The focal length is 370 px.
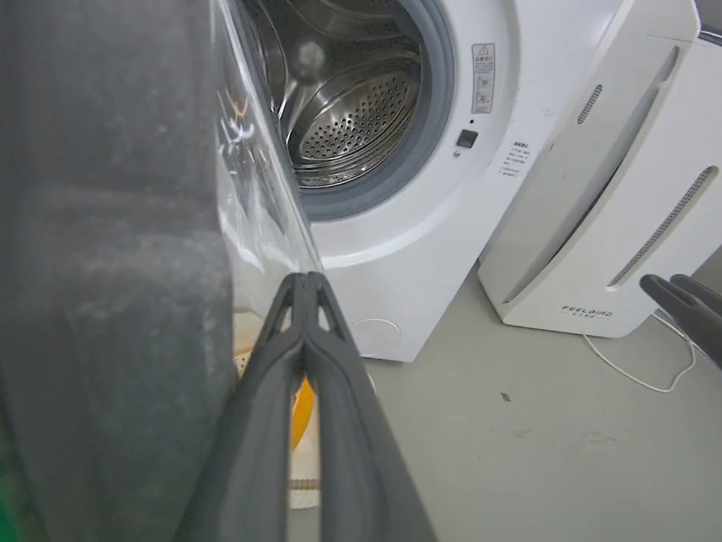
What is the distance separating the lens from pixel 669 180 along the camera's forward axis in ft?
2.362

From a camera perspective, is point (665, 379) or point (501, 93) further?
point (665, 379)

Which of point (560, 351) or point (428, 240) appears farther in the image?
point (560, 351)

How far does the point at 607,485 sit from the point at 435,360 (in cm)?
37.3

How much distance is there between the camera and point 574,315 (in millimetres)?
971

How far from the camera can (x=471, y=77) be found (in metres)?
0.446

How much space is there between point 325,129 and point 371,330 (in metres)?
0.450

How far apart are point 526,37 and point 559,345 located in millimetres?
814

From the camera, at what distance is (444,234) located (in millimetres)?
566

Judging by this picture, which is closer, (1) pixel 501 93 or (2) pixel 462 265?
(1) pixel 501 93

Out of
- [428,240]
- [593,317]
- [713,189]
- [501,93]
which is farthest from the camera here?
[593,317]

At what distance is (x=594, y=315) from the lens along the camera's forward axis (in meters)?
0.974

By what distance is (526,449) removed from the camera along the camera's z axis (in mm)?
734

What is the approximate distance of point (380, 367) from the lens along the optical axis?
772 millimetres

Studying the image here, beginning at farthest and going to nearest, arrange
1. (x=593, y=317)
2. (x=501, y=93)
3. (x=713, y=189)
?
1. (x=593, y=317)
2. (x=713, y=189)
3. (x=501, y=93)

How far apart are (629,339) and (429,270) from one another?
840mm

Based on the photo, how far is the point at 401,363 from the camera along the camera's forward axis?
2.630ft

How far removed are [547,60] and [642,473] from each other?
2.605 ft

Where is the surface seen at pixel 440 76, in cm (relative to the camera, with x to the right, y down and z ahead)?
(9.2, -22.9, 43.8)

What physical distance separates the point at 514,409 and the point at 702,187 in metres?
0.556

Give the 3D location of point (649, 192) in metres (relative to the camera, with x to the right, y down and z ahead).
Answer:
(0.535, -0.147, 0.734)

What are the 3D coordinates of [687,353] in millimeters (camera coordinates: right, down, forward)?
(927, 234, 1131)

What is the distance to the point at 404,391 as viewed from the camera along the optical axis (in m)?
0.751
